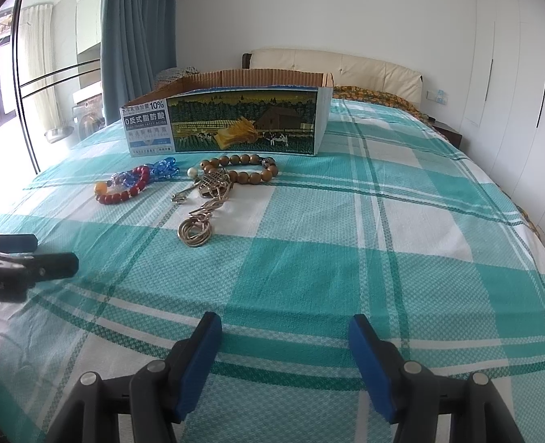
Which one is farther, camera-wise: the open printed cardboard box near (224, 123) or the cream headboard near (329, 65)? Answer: The cream headboard, I'd say.
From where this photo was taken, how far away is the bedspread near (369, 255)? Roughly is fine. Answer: I'd say 16 centimeters.
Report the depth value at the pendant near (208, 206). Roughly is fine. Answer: 20 centimeters.
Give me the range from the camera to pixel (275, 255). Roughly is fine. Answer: I'd estimate 16 centimeters.
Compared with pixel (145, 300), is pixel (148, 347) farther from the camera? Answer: No.
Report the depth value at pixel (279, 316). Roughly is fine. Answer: It's about 12 centimeters away.
